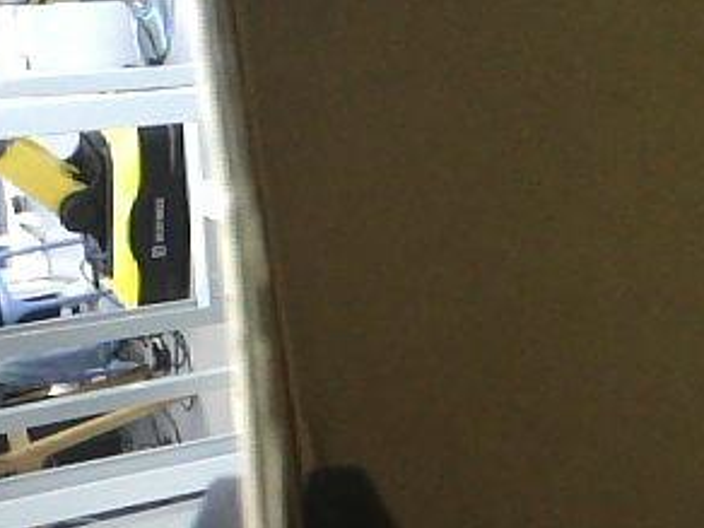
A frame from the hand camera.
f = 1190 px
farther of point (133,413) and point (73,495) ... point (133,413)
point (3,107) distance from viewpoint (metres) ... 1.62
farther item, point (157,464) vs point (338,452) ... point (157,464)
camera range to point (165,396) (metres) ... 3.13
